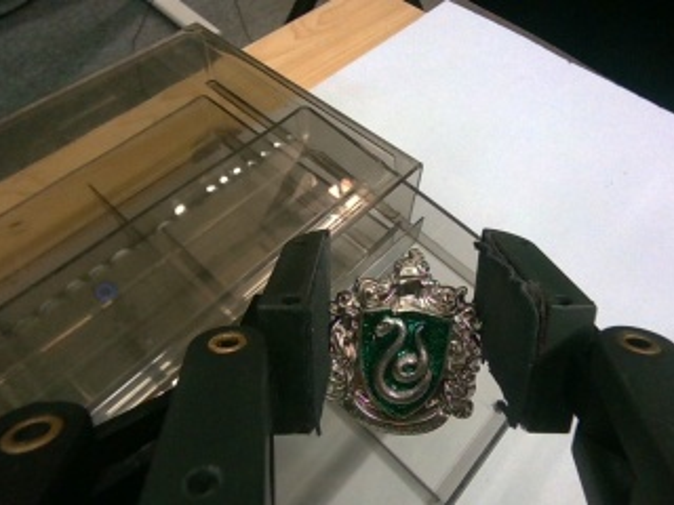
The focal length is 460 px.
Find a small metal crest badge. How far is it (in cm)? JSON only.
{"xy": [403, 320], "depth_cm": 8.3}
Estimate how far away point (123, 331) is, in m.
0.224
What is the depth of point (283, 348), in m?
0.072
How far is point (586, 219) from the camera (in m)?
0.289
